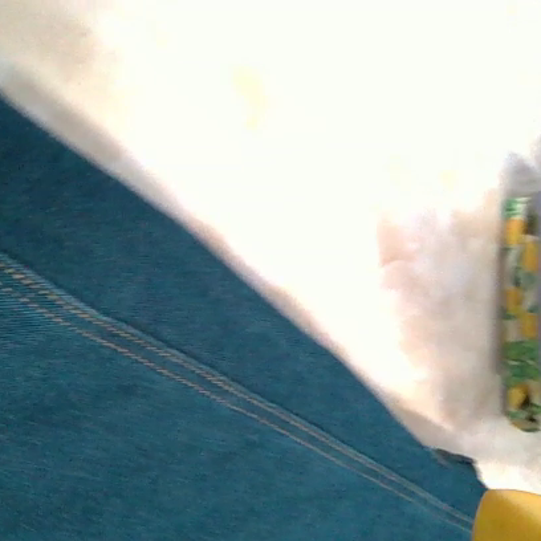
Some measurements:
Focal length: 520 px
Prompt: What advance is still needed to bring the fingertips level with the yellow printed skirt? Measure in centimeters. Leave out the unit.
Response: 29.3

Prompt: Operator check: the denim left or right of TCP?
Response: left

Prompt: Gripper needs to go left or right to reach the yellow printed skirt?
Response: right

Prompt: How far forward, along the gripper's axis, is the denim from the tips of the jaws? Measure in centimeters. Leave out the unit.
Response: 7.9

